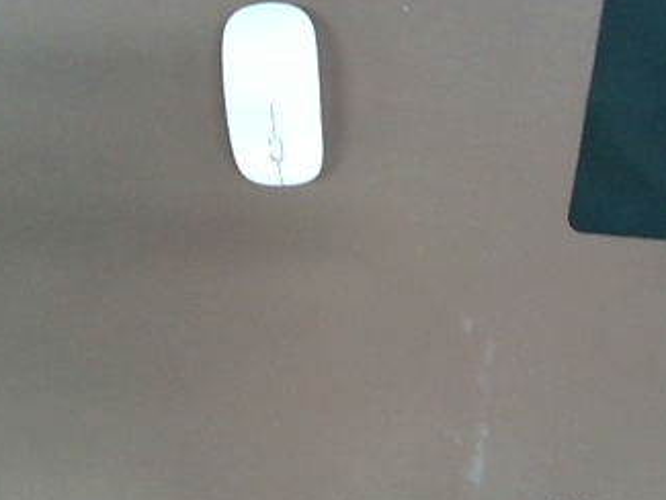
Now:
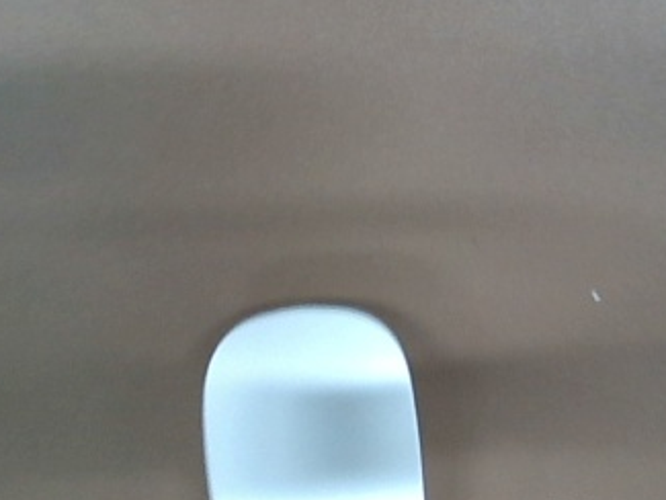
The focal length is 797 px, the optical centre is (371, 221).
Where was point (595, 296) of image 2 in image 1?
[406, 9]
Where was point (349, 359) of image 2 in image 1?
[288, 27]
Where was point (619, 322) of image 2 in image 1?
[417, 21]
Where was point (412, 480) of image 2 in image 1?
[315, 89]
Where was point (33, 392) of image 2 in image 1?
[143, 42]
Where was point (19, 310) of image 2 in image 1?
out of view
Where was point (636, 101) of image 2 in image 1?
out of view
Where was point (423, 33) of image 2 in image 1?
out of view
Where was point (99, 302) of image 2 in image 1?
out of view
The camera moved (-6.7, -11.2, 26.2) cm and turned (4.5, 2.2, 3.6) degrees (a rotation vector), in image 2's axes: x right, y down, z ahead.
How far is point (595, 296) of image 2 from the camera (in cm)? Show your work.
Match in image 1: (406, 9)
Lens distortion: small
Corrected for the turn = (406, 9) rotated by (-4.5, -2.2, -3.6) degrees = (364, 74)
Parallax in x = 364 - 595 = -231 px
Pixels from centre = 364 - 371 = -7 px
Depth = (focal length * move right - pixels from centre * move ahead) / parallax = (797 * (-6.7) - (-7) * 26.2) / (-231) = (-5339.9 - (-183.4)) / (-231) = -5156.5 / (-231) = 22.3 cm
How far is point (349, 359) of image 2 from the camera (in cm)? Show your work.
Match in image 1: (288, 27)
Lens distortion: small
Corrected for the turn = (288, 27) rotated by (-4.5, -2.2, -3.6) degrees = (249, 98)
Parallax in y = 98 - 359 = -261 px
Pixels from centre = 98 - 221 = -123 px
Depth = (focal length * move down - pixels from centre * move ahead) / parallax = (797 * (-11.2) - (-123) * 26.2) / (-261) = (-8926.4 - (-3222.6)) / (-261) = -5703.8 / (-261) = 21.9 cm
